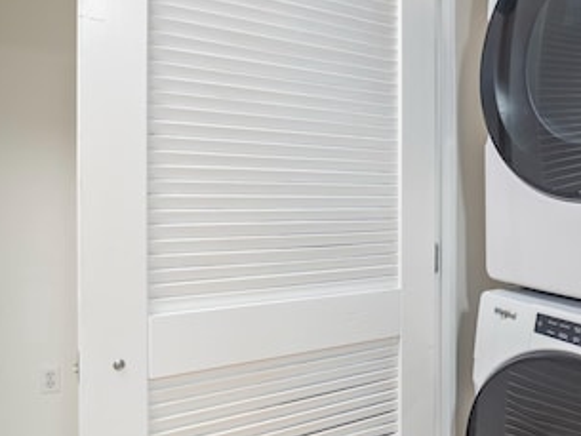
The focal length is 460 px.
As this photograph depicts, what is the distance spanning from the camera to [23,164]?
2.18 metres

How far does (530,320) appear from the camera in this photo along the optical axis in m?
0.87

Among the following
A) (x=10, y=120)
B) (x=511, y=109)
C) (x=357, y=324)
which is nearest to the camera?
(x=511, y=109)

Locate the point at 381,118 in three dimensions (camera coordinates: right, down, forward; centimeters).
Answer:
(25, -26, 119)

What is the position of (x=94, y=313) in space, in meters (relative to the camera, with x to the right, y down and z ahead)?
(-0.36, 0.18, 0.94)

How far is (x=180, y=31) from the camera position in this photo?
1006 mm

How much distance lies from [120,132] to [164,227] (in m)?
0.20

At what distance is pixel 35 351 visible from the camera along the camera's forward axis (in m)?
2.21

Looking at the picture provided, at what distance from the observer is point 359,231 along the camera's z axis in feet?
3.86

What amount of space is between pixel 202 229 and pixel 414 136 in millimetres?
606

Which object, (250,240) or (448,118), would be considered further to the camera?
(448,118)

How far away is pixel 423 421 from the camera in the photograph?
1.24 m

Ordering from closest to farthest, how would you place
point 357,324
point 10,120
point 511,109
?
point 511,109
point 357,324
point 10,120

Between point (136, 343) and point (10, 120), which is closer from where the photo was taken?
point (136, 343)

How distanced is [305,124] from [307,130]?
0.05 feet

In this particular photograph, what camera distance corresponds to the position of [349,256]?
1.17 metres

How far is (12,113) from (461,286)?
1984 mm

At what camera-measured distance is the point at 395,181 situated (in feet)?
3.97

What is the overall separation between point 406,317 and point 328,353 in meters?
0.24

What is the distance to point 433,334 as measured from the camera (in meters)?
1.25

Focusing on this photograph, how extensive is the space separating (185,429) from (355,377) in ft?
1.37

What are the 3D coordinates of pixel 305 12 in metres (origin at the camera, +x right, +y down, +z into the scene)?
(0.05, -0.49, 1.11)

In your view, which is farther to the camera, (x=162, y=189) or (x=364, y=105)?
(x=364, y=105)
